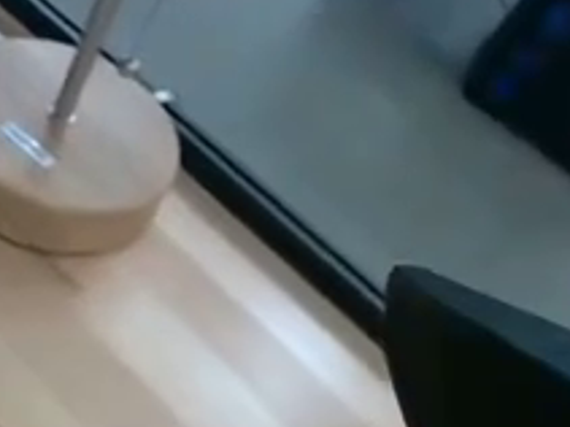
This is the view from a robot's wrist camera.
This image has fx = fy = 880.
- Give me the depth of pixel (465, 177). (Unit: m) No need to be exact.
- approx. 2.7m
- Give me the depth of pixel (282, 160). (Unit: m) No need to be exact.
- approx. 2.3m
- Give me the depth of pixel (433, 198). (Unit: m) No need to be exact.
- approx. 2.5m
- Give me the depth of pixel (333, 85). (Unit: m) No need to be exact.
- approx. 2.7m
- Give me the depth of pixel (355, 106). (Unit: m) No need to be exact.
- approx. 2.7m
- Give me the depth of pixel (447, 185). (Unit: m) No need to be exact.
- approx. 2.6m
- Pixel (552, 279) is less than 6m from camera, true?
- yep
